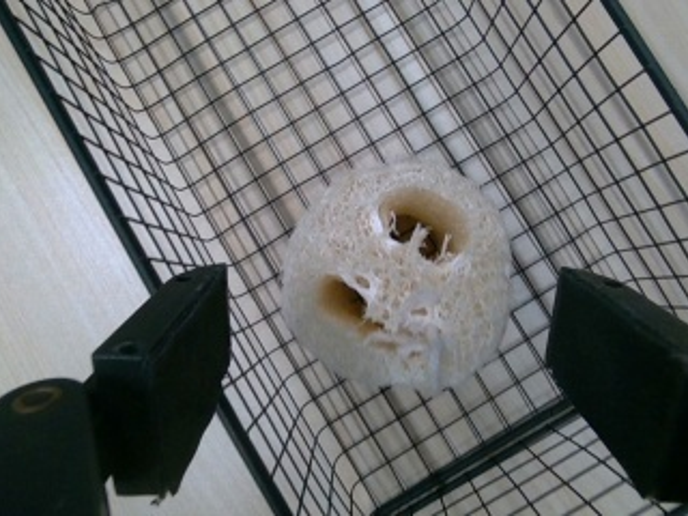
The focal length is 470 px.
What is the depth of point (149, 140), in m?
0.204
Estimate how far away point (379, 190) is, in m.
0.124
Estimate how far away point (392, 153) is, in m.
0.201
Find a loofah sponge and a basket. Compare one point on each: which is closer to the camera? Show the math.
Loofah sponge: at (396, 295), depth ≈ 12.0 cm
Basket: at (222, 102), depth ≈ 20.4 cm
Depths: 12.0 < 20.4
Closer to the camera: loofah sponge
